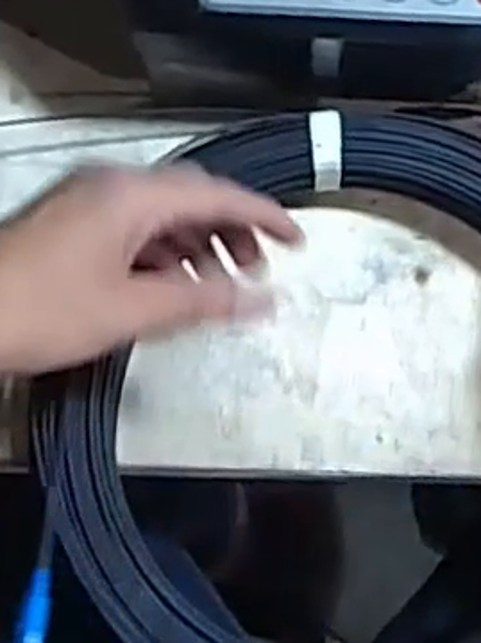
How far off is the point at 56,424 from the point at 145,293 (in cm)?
12.1

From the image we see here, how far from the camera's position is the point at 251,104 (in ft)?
1.91

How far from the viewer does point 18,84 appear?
598mm

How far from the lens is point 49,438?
518 mm

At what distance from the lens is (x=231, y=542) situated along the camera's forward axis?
972mm

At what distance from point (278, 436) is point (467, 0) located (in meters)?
0.24

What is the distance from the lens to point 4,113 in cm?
59.2

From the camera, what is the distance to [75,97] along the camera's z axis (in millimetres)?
598

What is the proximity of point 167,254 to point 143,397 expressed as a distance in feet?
0.35

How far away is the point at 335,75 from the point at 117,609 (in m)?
0.29

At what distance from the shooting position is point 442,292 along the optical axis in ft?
1.86

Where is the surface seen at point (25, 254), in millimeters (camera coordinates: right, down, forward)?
(-80, -25, 410)

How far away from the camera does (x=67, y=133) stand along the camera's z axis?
0.59 m

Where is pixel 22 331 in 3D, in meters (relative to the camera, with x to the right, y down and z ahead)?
(-0.081, 0.004, 0.406)

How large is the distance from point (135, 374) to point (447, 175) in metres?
0.20

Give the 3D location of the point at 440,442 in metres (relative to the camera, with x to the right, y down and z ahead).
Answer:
(0.108, 0.065, 0.559)

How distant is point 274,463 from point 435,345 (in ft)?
0.35

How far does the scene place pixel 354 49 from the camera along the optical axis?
0.54 metres
